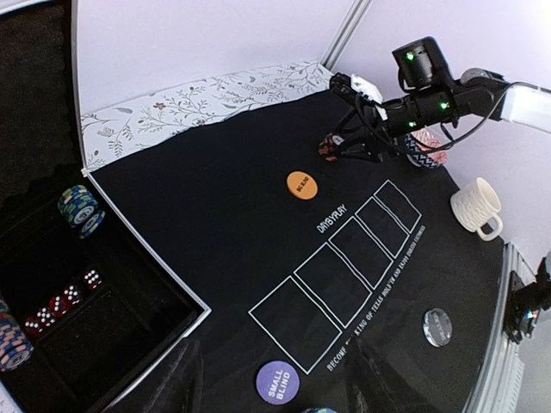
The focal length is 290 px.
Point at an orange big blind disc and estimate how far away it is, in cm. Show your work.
Position in the image: (301, 184)
Opposite edges: (288, 176), (315, 194)
Size in pixels = √((315 - 288)² + (194 - 176)²) = 32 px
Real size ≈ 4.7 cm
Depth = focal length · real size / size in pixels = 290 · 4.7 / 32 = 42.6 cm
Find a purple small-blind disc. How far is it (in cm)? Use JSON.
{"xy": [278, 382], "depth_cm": 26.2}
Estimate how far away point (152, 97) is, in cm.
43.1
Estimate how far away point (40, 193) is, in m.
0.24
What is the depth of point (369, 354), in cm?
7.6
